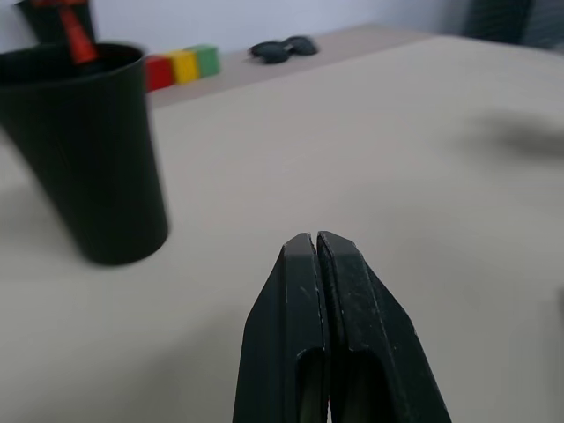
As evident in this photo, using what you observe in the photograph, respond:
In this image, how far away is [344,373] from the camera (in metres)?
0.061

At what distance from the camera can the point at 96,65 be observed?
7.92 inches

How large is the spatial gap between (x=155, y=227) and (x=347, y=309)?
176 millimetres

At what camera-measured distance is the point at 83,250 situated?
0.217m

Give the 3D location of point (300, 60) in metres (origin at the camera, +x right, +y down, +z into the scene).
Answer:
(0.032, -0.268, 0.610)

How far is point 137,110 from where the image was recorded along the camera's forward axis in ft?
0.558

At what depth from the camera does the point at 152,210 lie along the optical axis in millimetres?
208

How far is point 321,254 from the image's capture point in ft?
0.275

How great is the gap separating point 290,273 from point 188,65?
0.520 meters

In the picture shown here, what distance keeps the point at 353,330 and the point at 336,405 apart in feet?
0.055

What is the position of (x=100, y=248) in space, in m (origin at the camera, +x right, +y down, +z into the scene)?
(-0.109, 0.022, 0.207)

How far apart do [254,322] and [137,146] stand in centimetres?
14.3

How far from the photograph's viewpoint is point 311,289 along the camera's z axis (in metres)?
0.069

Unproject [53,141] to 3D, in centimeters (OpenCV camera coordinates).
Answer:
(-10.5, -3.2, 15.8)

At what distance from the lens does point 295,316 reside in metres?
0.063

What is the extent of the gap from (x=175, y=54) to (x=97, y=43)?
1.143 ft

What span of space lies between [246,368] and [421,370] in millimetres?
29

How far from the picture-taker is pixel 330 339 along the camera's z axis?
0.063m
